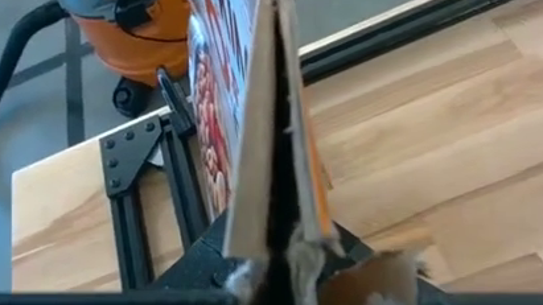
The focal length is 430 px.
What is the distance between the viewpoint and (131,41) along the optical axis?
1232mm

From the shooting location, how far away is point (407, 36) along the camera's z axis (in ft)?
1.227

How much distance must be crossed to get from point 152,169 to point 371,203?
0.619 feet

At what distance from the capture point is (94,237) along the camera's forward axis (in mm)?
369

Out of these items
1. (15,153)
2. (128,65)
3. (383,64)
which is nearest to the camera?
(383,64)

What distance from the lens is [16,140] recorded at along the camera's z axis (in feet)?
5.422

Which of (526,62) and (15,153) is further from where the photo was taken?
(15,153)

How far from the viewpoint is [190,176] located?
0.354 m

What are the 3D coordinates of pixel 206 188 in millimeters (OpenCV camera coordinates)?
(-55, 29, 356)

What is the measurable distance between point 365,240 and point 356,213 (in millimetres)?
21

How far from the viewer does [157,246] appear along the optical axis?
35.0cm

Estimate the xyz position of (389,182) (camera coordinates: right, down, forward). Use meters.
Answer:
(0.087, 0.022, 0.334)

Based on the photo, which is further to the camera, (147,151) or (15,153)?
(15,153)

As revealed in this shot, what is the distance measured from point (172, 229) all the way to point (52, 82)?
5.466ft

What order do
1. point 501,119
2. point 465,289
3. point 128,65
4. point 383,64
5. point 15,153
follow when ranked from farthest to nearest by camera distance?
point 15,153, point 128,65, point 383,64, point 501,119, point 465,289

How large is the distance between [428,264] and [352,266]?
26.1 centimetres

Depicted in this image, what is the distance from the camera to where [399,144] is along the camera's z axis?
344 mm

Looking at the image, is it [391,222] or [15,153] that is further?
[15,153]

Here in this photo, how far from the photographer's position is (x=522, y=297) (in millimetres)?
39

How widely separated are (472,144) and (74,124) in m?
1.563

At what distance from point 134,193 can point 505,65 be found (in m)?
0.319

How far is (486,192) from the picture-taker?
31.6 cm

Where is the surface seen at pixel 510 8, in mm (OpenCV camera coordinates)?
(197, -120, 369)
